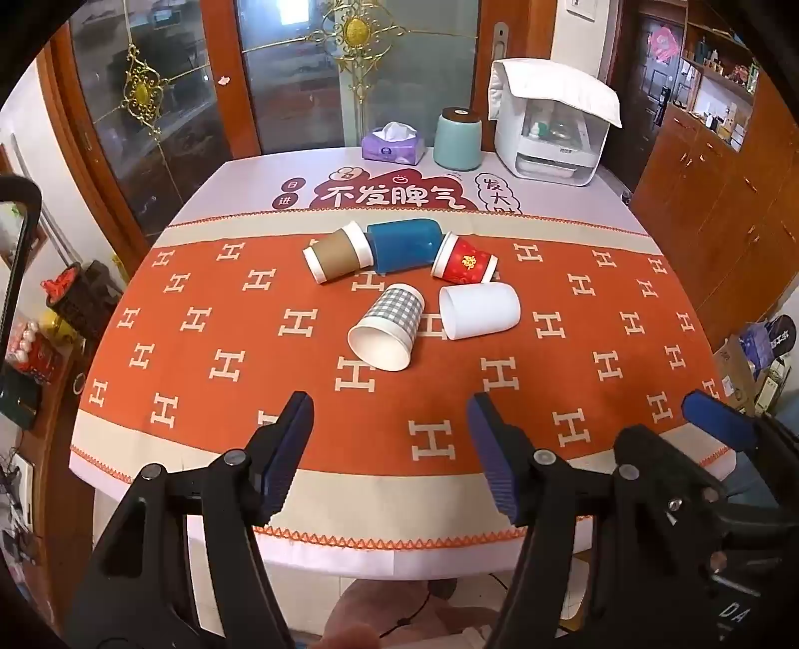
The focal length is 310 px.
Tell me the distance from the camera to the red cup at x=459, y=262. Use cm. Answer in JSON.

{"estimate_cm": 41.0}

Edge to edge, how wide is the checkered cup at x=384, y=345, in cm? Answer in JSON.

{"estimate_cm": 6.4}

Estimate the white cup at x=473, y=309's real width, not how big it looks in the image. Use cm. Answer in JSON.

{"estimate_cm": 6.4}

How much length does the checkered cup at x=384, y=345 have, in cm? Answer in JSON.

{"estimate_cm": 10.6}

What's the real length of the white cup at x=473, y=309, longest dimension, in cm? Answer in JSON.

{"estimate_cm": 10.6}

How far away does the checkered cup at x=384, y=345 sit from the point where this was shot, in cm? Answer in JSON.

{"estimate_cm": 36.7}

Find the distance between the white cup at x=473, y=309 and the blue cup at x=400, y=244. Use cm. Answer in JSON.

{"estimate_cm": 15.7}

